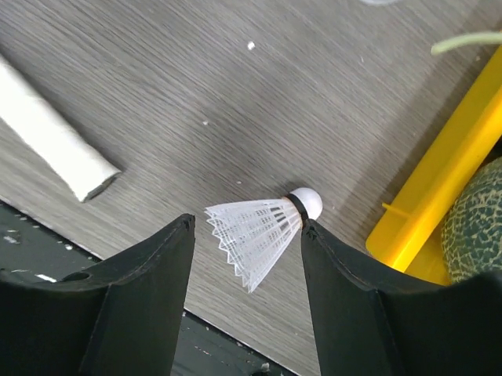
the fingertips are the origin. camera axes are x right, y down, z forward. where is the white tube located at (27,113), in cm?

(-13.6, -6.4, 3.8)

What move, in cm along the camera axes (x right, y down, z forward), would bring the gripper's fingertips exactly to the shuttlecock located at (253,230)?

(0.4, 1.0, 4.9)

